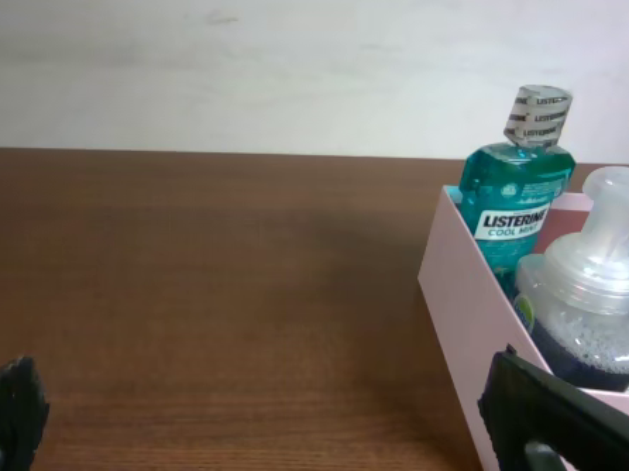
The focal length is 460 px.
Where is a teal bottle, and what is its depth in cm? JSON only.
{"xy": [516, 205], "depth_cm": 31.2}
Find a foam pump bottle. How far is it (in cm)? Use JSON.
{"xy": [590, 309], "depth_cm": 21.5}
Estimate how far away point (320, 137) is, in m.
0.62
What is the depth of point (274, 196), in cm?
53.0
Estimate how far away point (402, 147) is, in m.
0.63
